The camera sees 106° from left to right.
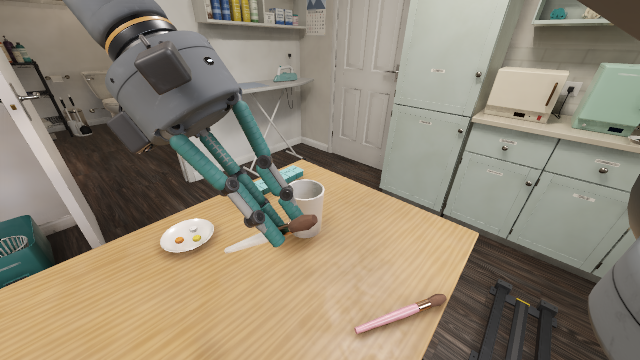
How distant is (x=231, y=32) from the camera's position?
2225 millimetres

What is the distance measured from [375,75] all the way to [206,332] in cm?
247.6

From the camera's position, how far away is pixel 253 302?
1.270ft

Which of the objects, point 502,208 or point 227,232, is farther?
point 502,208

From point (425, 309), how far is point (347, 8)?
2.67m

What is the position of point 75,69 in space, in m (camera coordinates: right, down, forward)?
(-3.567, -1.612, 3.547)

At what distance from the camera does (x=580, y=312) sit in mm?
1322

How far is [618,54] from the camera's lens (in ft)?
4.51

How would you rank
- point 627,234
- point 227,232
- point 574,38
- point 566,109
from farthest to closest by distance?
point 566,109, point 574,38, point 627,234, point 227,232

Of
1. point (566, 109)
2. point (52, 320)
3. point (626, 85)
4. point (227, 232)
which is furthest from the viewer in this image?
point (566, 109)

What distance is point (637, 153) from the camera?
114.6cm

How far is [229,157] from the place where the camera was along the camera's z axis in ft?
0.92

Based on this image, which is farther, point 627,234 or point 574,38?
point 574,38

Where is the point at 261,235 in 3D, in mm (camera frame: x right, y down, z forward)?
(-69, 65, 287)

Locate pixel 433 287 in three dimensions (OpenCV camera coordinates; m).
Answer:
(0.195, 0.185, 0.418)

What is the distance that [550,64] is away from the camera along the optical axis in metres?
1.56

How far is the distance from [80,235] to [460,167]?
9.000ft

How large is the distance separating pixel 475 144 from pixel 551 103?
40.6cm

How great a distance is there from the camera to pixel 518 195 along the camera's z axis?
1.52m

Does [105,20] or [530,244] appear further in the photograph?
[530,244]

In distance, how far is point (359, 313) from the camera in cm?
37.5

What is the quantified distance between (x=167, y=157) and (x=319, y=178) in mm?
2849

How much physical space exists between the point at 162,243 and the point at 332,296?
0.35 m
